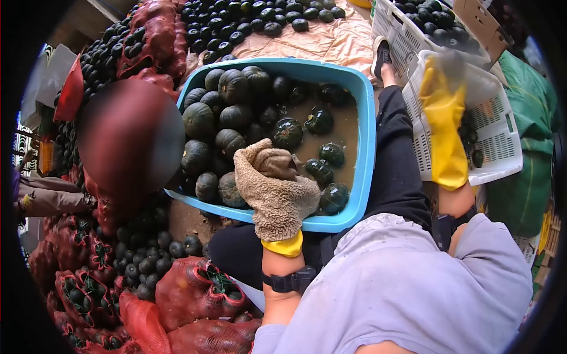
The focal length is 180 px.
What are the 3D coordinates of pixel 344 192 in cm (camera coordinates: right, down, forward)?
(14.5, 5.0, 46.5)

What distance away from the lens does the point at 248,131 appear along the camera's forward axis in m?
0.51

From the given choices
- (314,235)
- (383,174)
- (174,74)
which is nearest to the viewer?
(314,235)

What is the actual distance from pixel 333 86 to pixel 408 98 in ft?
1.14

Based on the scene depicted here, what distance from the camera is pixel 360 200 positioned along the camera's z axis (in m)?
0.40

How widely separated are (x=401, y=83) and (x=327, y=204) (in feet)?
2.34

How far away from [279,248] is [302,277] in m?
0.07

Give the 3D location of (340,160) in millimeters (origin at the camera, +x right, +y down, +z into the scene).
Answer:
(142, -39, 499)

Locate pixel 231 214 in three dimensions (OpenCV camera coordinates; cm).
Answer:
(-14.4, 10.1, 43.0)

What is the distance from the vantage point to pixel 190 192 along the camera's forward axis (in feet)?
1.62

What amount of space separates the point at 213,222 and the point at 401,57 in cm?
115.3

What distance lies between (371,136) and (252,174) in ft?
0.96

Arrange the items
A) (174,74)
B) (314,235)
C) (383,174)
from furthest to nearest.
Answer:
(174,74) → (383,174) → (314,235)

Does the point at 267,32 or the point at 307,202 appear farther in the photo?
the point at 267,32

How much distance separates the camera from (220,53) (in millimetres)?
802

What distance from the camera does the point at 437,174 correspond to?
0.871 ft

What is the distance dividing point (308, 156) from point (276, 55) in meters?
0.64

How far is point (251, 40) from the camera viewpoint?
81.9 centimetres

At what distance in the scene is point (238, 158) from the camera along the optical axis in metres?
0.36

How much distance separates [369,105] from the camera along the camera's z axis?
41.7 centimetres

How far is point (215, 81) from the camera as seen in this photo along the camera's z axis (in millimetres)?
466

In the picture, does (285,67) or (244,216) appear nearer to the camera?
(244,216)

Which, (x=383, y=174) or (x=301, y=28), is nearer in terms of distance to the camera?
(x=383, y=174)
